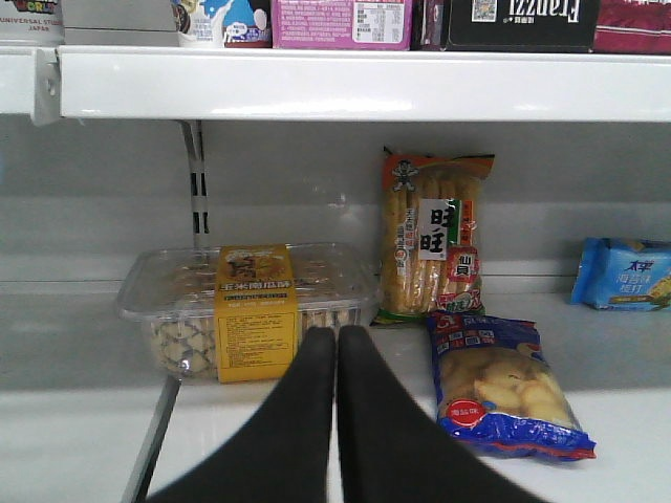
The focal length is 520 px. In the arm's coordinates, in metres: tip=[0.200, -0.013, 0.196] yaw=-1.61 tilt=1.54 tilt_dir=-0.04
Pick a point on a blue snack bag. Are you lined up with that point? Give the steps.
Blue snack bag: at (503, 381)
Where the gripper would land if lowered straight down: below the picture
Offset right in the picture ≈ 0.153 m
Offset up in the picture ≈ 0.264 m
Picture right, in the arm's axes = (cos(yaw), sin(yaw)) = (cos(-1.61), sin(-1.61)) = (-0.039, -0.999)
Picture up, in the arm's axes = (-sin(yaw), cos(yaw)) = (0.999, -0.039)
Move = offset right × picture right + offset up × picture up = 0.153 × (-0.039, -0.999) + 0.264 × (0.999, -0.039) = (0.258, -0.163) m
New position = tip + move = (0.200, -0.013) + (0.258, -0.163) = (0.458, -0.176) m
Length of the move = √(0.258² + (-0.163)²) = 0.305 m
Lined up (within 0.02 m)? 0.305 ≥ 0.02, so no
